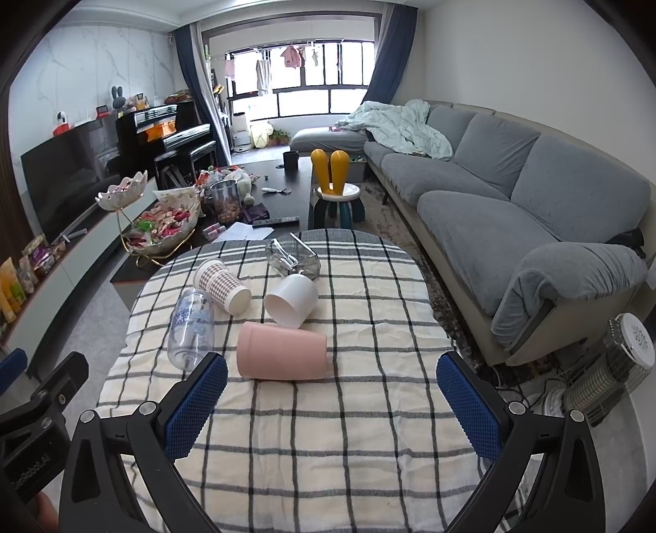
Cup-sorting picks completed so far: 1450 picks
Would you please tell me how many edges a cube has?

12 edges

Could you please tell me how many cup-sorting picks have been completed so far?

1450 picks

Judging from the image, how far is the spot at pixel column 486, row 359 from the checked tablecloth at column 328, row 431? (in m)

Roughly 0.647 m

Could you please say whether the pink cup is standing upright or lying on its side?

The pink cup is lying on its side.

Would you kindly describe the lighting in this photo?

The room is lit by bright daylight from the window at the back, which looks washed out in places.

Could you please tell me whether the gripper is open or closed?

The gripper is open, with its two blue-padded jaws spread wide apart.

